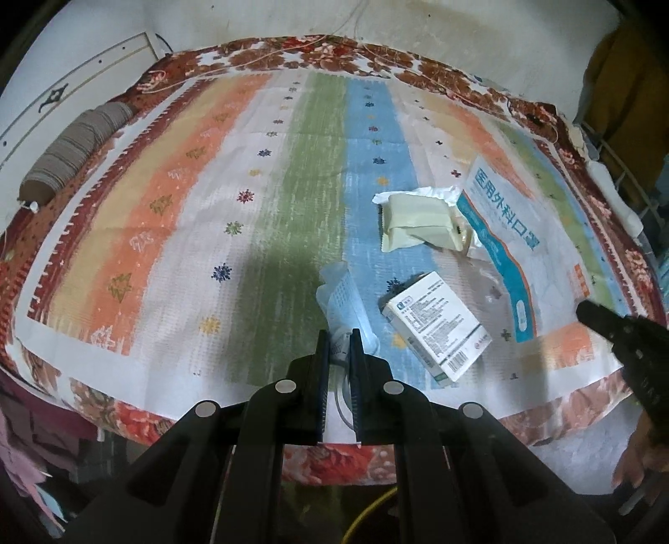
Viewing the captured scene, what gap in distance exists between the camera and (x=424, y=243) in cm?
31.4

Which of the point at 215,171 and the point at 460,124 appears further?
the point at 460,124

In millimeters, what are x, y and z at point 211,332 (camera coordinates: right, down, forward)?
(-123, 54, 223)

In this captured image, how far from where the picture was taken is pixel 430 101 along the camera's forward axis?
23.38 inches

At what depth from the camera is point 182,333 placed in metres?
0.217

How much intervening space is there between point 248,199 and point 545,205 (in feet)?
2.008

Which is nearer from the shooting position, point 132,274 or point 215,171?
point 132,274

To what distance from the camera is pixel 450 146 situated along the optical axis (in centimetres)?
46.2

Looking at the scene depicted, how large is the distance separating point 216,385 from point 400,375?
0.561ft

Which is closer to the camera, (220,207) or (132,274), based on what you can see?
(132,274)

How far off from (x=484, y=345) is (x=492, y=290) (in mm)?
105

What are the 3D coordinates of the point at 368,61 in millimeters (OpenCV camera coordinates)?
(110, -779, 684)

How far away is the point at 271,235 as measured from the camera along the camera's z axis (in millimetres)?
290

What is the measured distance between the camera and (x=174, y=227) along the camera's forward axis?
27.8 cm

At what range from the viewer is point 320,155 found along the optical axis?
1.259 ft

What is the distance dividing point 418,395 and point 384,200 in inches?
11.93

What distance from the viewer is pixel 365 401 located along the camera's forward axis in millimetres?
75
